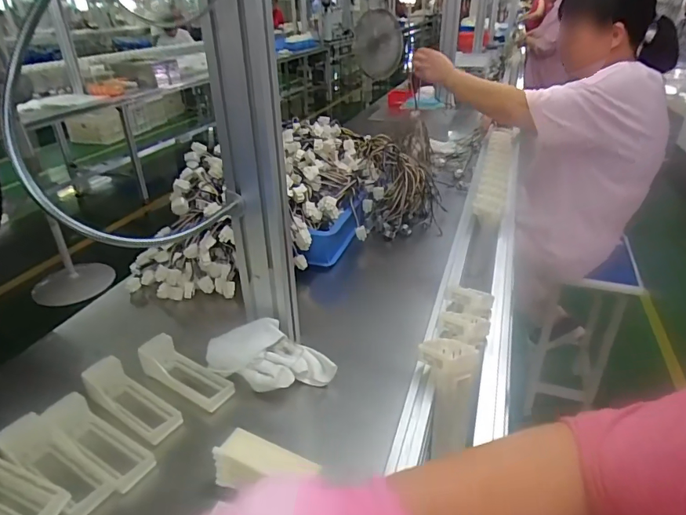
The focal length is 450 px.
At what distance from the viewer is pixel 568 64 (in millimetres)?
1250

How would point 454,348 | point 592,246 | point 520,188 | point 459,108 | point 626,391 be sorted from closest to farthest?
point 454,348 → point 520,188 → point 592,246 → point 626,391 → point 459,108

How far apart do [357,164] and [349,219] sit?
18.3 cm

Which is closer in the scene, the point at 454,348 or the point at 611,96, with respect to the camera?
the point at 454,348

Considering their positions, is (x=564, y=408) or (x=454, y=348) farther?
(x=564, y=408)

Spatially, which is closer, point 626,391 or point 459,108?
point 626,391

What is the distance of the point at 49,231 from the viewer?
2251 millimetres

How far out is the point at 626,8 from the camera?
41.58 inches

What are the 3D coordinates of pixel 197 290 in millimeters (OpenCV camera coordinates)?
(-299, 69, 922)

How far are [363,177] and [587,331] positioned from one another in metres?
1.06

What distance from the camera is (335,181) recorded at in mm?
1056

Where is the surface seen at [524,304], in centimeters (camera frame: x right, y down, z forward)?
(61.7, 15.8, 151.6)

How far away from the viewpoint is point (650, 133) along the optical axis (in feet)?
3.57

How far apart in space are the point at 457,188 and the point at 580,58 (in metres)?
0.48

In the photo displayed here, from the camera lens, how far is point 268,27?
581mm

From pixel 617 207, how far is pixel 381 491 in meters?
1.22

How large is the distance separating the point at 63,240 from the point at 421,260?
209.4 centimetres

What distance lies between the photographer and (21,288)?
223.5 cm

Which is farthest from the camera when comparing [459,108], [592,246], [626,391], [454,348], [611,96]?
[459,108]

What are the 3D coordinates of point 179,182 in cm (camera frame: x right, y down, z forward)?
(-34.4, -15.8, 94.1)

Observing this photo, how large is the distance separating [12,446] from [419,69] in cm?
111.8

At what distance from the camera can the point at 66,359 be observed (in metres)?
0.86

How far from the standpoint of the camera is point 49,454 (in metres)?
0.60
